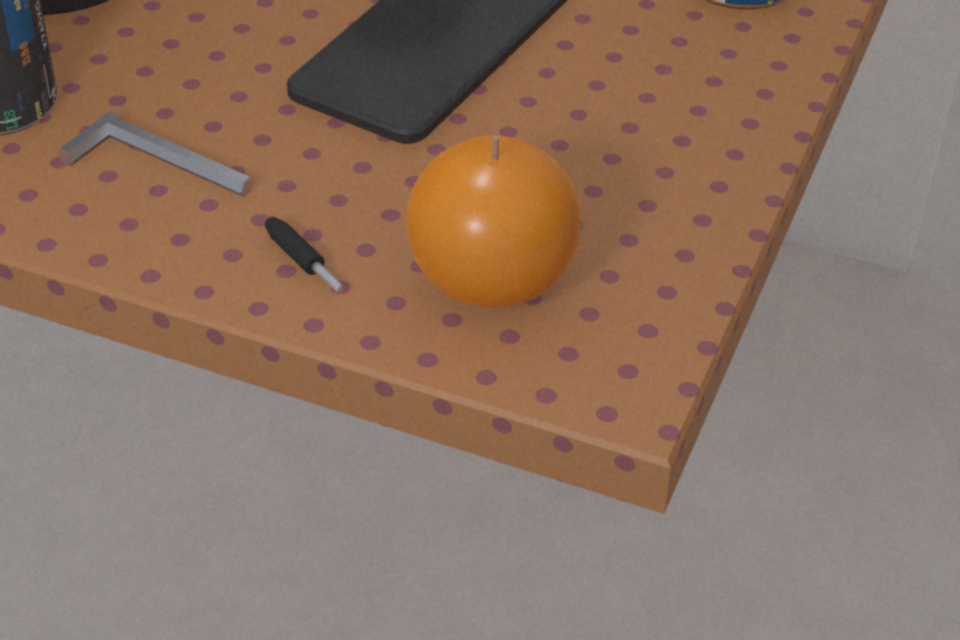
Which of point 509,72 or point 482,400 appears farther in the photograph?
point 509,72

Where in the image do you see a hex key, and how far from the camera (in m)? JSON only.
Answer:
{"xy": [154, 149], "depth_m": 0.775}

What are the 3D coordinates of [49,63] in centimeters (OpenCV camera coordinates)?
(-19.2, -11.5, 78.9)

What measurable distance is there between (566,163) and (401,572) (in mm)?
731

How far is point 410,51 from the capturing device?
82.8 centimetres

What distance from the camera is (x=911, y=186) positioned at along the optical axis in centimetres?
166.3

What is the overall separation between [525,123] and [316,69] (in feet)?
0.331

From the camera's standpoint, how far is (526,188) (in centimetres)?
67.4

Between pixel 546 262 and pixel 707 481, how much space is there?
0.880 metres

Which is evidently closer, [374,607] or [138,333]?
[138,333]

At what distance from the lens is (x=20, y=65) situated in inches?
30.23

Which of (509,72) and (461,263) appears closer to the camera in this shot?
(461,263)

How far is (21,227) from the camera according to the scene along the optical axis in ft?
2.444

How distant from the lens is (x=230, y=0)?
872mm

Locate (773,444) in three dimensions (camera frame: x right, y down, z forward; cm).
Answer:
(25.9, 11.0, 156.1)

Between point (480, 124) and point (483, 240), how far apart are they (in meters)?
0.144

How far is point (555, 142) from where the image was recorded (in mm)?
793

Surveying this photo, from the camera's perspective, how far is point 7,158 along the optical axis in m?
0.779
